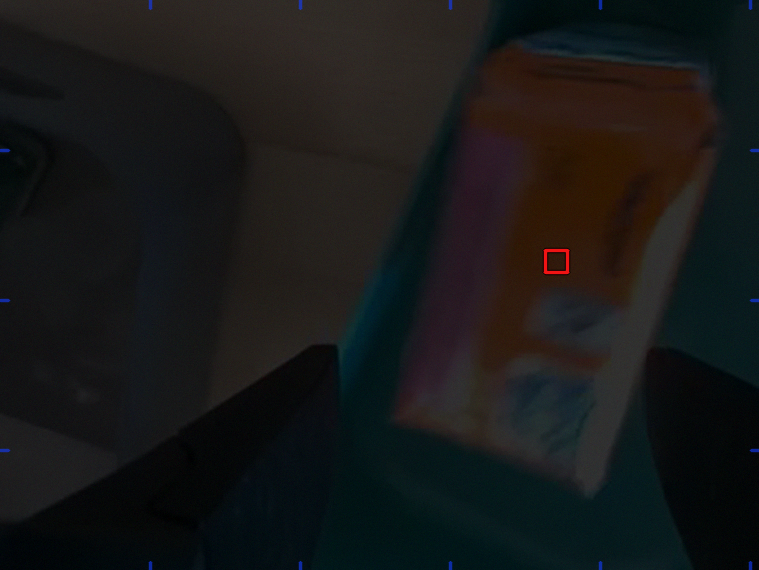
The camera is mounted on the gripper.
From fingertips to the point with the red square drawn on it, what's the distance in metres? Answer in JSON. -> {"answer_m": 0.021}
